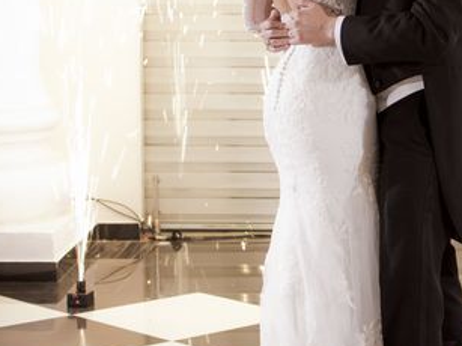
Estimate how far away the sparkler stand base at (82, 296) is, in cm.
408.6
